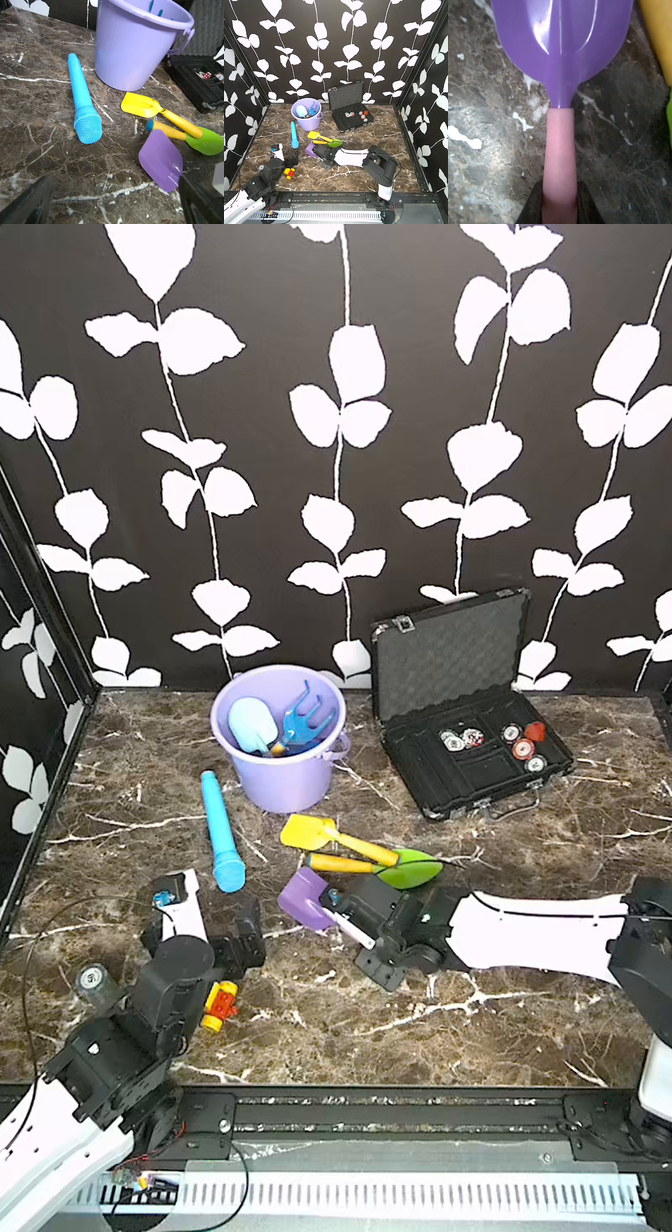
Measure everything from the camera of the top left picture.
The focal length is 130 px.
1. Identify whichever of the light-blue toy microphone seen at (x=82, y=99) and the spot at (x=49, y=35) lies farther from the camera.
the spot at (x=49, y=35)
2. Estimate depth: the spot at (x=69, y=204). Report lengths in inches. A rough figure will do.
7 inches
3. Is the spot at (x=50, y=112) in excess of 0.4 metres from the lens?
nope
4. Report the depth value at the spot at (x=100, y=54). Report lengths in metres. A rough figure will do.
0.30 metres
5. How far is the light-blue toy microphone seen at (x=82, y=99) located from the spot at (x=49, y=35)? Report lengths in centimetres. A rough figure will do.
29 centimetres
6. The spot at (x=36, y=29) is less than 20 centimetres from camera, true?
nope
